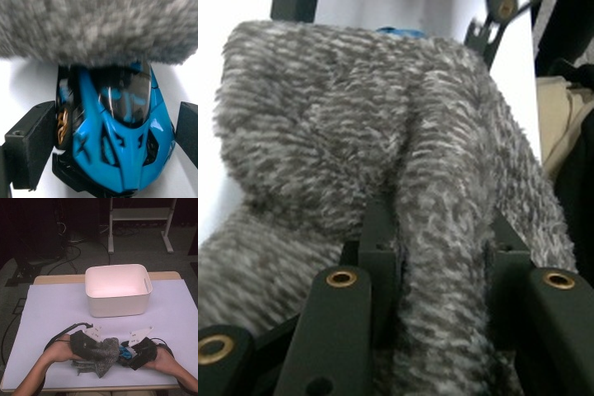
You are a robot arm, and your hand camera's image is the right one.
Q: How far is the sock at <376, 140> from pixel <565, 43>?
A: approx. 45.1 cm
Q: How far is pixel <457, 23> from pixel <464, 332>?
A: approx. 20.1 cm
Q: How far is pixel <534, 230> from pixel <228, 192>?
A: approx. 13.9 cm
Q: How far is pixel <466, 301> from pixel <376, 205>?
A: approx. 3.4 cm
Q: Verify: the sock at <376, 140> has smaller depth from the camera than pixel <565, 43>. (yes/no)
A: yes
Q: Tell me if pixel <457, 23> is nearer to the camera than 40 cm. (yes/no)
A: yes
